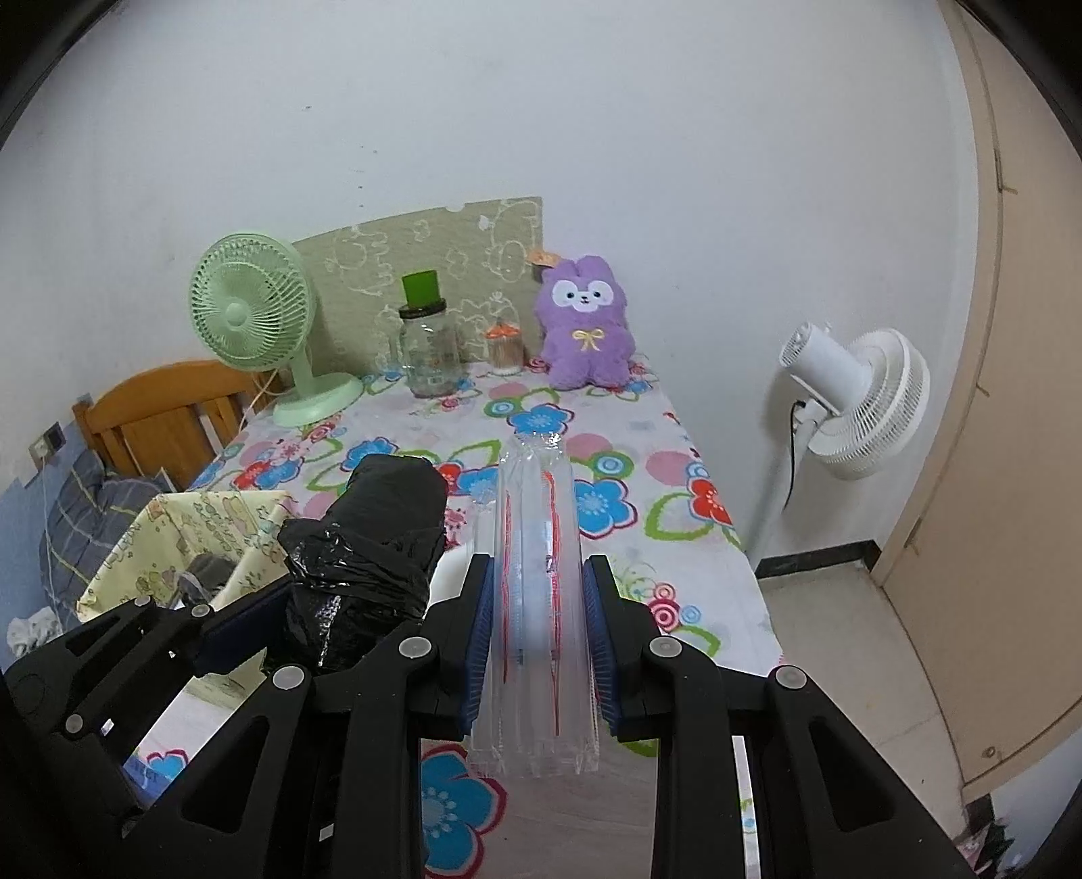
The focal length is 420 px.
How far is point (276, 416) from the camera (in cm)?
61.2
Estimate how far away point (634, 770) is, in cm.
19.1
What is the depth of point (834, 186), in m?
0.502
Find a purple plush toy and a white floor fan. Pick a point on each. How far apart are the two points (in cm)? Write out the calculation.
Purple plush toy: pixel (580, 306), depth ≈ 57.6 cm
White floor fan: pixel (865, 407), depth ≈ 51.6 cm
Difference in the image plane ≈ 48.9 cm
Depth difference = 57.6 − 51.6 = 6.0 cm
Distance = √(difference in the image plane² + depth difference²) = √(48.9² + 6.0²) = 49.3 cm
